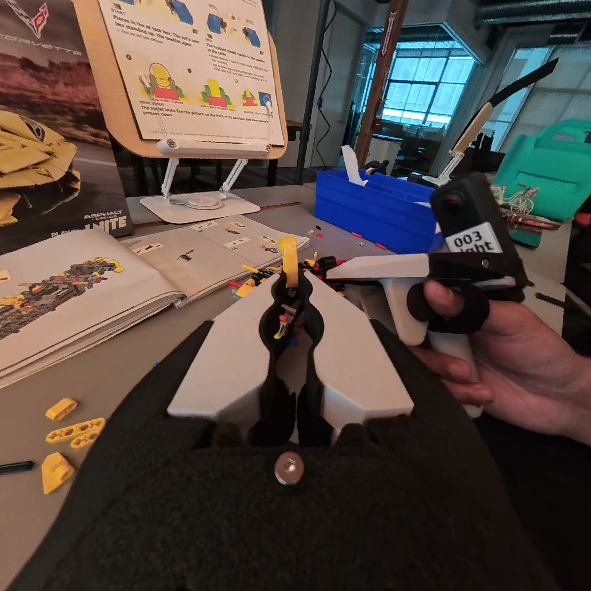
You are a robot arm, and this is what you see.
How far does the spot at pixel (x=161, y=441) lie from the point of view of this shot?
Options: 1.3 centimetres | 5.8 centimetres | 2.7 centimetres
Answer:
5.8 centimetres
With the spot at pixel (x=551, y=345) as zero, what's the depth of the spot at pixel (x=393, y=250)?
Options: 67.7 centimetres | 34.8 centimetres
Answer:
34.8 centimetres
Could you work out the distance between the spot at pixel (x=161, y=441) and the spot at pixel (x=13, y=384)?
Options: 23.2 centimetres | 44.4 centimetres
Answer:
23.2 centimetres
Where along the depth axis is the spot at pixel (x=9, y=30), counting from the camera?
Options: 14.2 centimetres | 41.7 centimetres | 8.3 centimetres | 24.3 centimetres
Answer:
24.3 centimetres
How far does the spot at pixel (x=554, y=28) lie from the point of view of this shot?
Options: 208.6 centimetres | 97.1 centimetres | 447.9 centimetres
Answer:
447.9 centimetres
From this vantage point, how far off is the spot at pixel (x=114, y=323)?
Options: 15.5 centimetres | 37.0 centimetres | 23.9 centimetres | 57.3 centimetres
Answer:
23.9 centimetres
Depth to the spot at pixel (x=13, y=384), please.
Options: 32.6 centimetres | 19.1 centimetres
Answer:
19.1 centimetres
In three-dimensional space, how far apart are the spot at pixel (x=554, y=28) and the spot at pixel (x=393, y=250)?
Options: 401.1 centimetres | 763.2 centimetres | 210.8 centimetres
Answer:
763.2 centimetres
